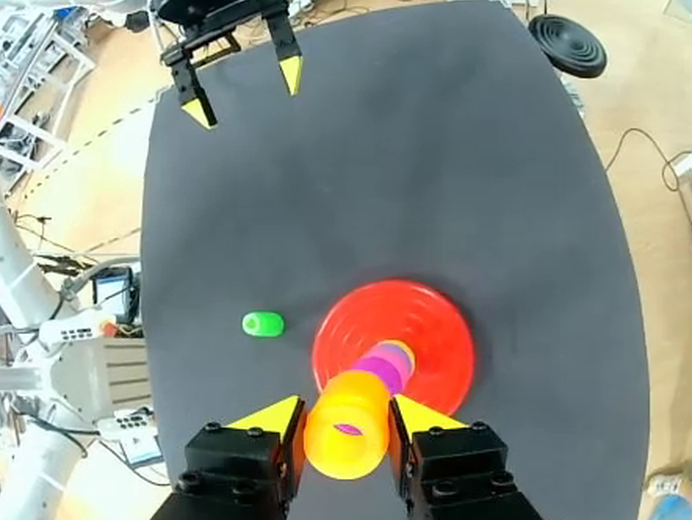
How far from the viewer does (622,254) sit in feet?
0.961

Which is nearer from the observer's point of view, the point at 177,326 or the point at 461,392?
the point at 461,392

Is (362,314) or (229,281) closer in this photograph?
(362,314)

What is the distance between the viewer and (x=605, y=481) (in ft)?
0.778

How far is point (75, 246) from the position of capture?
5.181 feet

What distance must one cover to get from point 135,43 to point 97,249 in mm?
1940

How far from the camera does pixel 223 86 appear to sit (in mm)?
495

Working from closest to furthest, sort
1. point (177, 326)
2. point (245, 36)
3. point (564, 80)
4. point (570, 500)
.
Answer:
point (570, 500) → point (177, 326) → point (564, 80) → point (245, 36)

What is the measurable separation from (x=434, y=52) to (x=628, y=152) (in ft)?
3.944

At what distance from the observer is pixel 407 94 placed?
402 millimetres

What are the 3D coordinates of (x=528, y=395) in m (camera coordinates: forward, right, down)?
(0.295, 0.196, 0.143)

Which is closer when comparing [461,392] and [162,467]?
[461,392]

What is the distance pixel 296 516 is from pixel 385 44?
2.210ft

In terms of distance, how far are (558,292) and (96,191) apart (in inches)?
89.42

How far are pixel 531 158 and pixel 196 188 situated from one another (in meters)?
0.462

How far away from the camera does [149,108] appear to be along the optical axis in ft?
5.322

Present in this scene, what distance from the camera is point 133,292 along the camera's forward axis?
93.4cm

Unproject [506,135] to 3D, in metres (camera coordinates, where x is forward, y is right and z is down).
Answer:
(0.358, 0.197, -0.159)

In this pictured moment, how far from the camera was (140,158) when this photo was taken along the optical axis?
152.9 centimetres

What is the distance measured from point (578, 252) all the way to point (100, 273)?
52.27 inches

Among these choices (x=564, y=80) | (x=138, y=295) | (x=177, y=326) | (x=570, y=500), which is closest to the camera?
(x=570, y=500)

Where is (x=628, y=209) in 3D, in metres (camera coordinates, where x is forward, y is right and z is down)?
(0.935, 1.097, -0.224)

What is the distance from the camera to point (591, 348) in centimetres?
28.5
